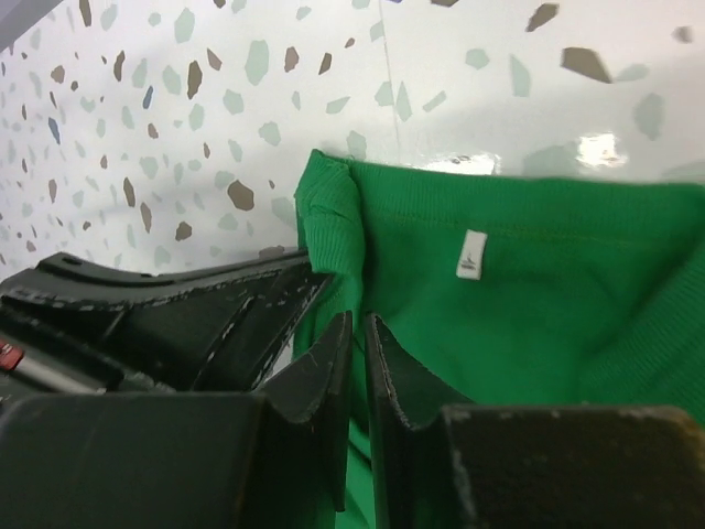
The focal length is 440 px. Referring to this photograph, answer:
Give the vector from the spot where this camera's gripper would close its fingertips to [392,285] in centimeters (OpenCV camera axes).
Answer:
(1.5, -1.1, 4.3)

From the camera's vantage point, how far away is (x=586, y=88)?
143 mm

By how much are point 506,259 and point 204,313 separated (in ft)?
0.401

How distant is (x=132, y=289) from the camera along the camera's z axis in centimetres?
17.6

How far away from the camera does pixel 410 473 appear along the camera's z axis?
5.3cm

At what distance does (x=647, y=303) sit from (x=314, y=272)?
123mm

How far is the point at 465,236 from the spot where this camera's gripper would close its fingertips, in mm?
56

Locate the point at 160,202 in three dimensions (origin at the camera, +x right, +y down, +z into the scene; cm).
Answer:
(-13.2, -4.5, 28.4)

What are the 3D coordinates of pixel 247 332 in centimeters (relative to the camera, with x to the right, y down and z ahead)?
(-4.9, 2.6, 18.6)

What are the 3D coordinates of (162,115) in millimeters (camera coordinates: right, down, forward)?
(-121, -95, 262)

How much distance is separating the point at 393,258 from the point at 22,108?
36.5 cm

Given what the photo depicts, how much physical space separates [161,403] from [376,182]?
0.162m

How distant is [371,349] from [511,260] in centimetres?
7.6

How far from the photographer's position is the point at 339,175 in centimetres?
18.8

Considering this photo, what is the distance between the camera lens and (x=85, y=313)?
0.527ft

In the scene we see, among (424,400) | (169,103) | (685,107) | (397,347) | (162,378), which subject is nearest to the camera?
(424,400)

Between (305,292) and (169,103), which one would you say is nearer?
(305,292)

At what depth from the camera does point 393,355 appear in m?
0.102

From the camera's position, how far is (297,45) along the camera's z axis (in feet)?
0.653

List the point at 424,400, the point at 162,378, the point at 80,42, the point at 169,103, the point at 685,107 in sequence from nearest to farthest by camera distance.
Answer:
1. the point at 424,400
2. the point at 685,107
3. the point at 162,378
4. the point at 169,103
5. the point at 80,42

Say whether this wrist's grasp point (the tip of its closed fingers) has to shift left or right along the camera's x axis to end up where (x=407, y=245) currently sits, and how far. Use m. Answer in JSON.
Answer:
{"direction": "right", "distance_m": 0.021}

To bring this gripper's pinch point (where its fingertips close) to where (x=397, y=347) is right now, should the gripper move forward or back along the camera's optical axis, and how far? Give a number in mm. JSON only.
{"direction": "back", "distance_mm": 42}

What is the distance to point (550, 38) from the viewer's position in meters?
0.145

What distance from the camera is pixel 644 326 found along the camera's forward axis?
13.4 centimetres

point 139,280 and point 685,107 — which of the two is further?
point 139,280

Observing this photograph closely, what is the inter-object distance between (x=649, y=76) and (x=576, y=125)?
0.024 meters

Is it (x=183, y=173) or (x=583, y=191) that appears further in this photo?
(x=183, y=173)
